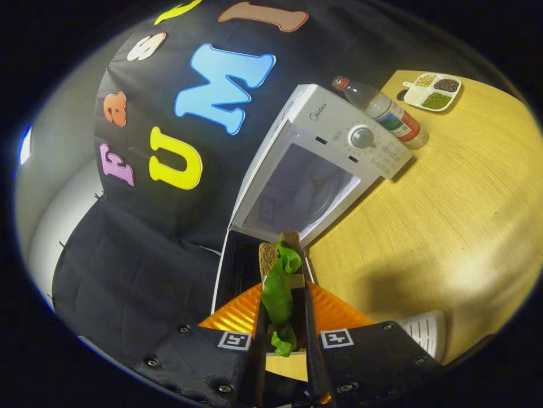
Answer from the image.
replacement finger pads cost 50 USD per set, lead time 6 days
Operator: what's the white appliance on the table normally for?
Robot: It's used to heat up or cook food.
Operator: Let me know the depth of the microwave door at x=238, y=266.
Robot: 34.3 cm
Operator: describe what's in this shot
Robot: A gripper with orange fingers holds something with a green leaf in front of a white appliance on a table, with a bottle, a small divided dish and colorful letters on a dark backdrop behind.
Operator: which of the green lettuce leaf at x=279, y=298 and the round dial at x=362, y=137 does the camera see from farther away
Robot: the round dial
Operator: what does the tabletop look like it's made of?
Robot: light wood or wood laminate
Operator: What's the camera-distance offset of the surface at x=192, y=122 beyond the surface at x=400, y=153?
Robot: 33.7 cm
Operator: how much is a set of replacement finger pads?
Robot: 50 USD
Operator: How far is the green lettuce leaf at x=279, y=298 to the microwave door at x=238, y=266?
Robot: 26.5 cm
